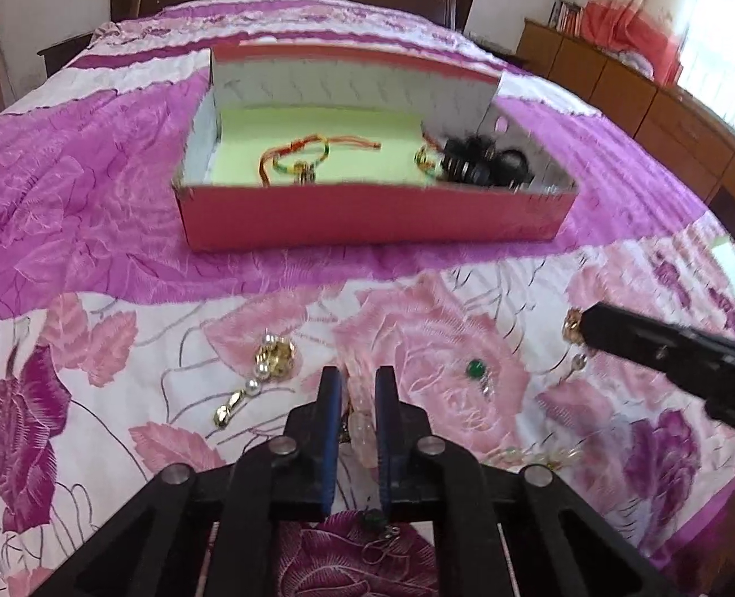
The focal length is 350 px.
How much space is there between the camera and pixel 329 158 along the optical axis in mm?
262

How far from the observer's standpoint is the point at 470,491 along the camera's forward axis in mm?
62

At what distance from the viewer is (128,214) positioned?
0.584ft

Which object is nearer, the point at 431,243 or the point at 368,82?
the point at 431,243

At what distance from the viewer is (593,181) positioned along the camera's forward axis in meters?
0.37

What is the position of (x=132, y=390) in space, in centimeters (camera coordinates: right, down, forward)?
(-10.2, 4.1, 12.2)

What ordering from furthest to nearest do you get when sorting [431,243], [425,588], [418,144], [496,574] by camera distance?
[418,144] > [431,243] > [425,588] > [496,574]

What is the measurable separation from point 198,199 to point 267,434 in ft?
0.38

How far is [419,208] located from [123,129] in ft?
0.90

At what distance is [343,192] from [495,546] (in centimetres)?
15.8

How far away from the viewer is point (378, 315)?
17.9 centimetres

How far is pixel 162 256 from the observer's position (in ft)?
0.56

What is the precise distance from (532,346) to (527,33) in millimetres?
2515

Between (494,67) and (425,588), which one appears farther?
(494,67)

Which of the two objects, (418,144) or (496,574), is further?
(418,144)

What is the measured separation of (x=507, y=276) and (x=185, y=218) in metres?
0.20

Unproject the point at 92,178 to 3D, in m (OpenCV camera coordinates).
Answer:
(-0.220, -0.096, 0.202)

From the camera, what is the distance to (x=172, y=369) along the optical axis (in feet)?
0.44

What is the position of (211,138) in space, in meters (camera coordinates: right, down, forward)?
(-0.129, -0.133, 0.247)

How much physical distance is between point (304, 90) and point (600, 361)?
311 mm

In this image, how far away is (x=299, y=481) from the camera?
0.07 metres

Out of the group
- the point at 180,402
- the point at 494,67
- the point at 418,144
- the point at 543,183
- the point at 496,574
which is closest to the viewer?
the point at 496,574

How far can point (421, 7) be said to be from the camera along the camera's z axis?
4.494ft
